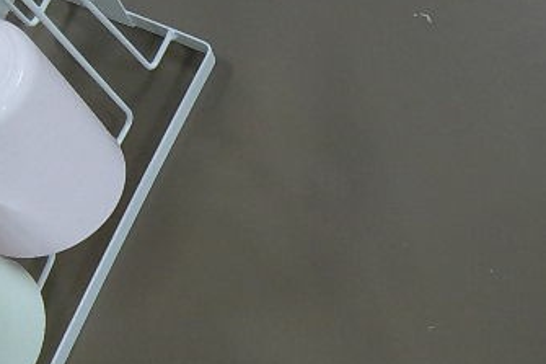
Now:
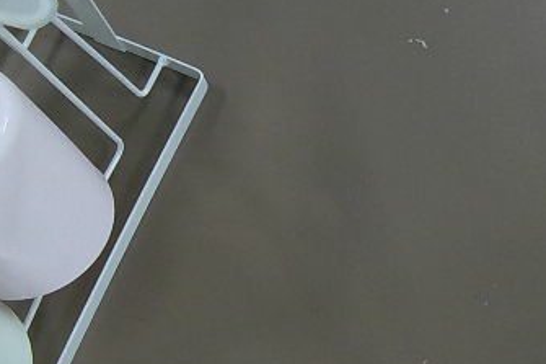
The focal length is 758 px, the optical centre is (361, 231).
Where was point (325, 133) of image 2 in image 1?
[331, 104]
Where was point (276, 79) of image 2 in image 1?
[282, 52]
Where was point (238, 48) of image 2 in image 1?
[245, 22]
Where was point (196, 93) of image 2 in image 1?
[204, 66]
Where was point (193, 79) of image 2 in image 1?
[200, 52]
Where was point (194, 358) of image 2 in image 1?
[203, 324]
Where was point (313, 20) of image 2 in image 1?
out of view
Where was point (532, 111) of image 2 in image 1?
[535, 83]
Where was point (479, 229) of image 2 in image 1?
[484, 198]
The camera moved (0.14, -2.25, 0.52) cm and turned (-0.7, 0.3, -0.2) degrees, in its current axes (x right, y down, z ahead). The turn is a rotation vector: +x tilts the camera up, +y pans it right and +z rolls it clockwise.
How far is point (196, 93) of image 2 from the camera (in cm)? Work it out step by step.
In image 1: (204, 66)
Lens distortion: small
Corrected for the turn = (204, 66) rotated by (0.7, -0.3, 0.2) degrees = (200, 56)
Disparity in y = 56 - 93 = -37 px
Pixels from centre = 56 - 231 = -175 px
Depth = (focal length * move down - pixels from centre * move ahead) / disparity = (758 * (-2.25) - (-175) * 0.52) / (-37) = (-1705.5 - (-91)) / (-37) = -1614.5 / (-37) = 43.6 cm
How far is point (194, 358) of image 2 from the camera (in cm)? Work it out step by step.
In image 1: (203, 324)
Lens distortion: small
Corrected for the turn = (203, 324) rotated by (0.7, -0.3, 0.2) degrees = (199, 314)
Disparity in y = 314 - 358 = -44 px
Pixels from centre = 314 - 231 = 83 px
Depth = (focal length * move down - pixels from centre * move ahead) / disparity = (758 * (-2.25) - 83 * 0.52) / (-44) = (-1705.5 - 43.16) / (-44) = -1748.66 / (-44) = 39.7 cm
